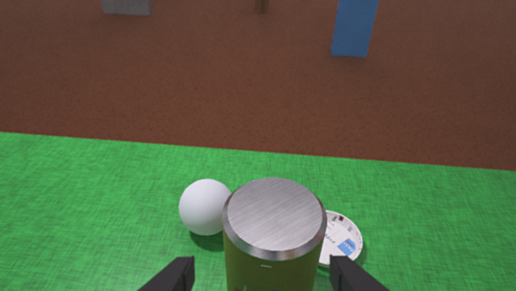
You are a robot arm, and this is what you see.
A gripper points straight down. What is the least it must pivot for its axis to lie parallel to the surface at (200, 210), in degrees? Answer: 40
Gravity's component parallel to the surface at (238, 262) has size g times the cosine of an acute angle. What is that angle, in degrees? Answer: 0
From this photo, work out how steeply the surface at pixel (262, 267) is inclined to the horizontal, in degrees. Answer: 90
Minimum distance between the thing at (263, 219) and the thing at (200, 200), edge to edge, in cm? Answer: 3.3
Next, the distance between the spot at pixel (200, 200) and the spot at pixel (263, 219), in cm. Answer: 10.7
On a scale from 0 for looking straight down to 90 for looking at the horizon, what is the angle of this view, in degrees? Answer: 53
